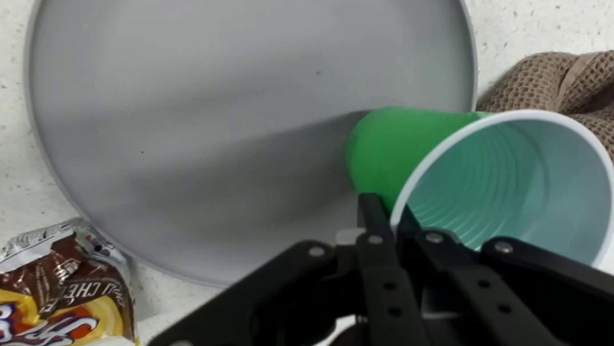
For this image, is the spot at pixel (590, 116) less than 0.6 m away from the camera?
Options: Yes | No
Yes
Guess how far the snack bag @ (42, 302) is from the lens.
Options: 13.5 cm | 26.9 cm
26.9 cm
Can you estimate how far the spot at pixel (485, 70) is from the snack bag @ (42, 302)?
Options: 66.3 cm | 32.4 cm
32.4 cm
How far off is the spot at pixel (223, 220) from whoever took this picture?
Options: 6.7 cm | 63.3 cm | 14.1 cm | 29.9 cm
29.9 cm
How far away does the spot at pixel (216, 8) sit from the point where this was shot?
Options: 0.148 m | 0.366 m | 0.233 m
0.233 m
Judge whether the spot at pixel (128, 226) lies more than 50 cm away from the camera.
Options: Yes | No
No
